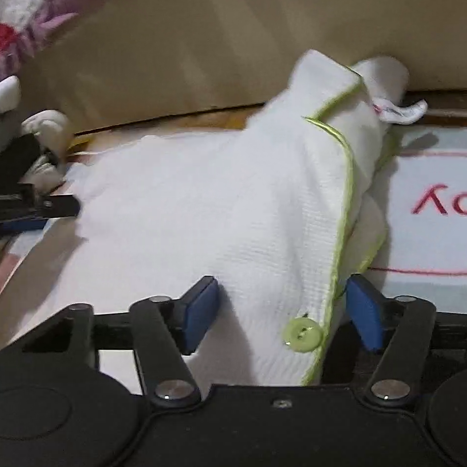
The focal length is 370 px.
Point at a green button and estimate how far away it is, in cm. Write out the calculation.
Pixel: (305, 335)
Endpoints: (292, 350), (315, 321)
Span in the image = √((315 - 292)² + (350 - 321)²) = 37 px
True span ≈ 1.3 cm
Depth = focal length × true span / span in the image = 370 × 1.3 / 37 = 13.0 cm
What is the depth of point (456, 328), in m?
0.09
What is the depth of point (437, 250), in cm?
16.8
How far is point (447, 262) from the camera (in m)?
0.16
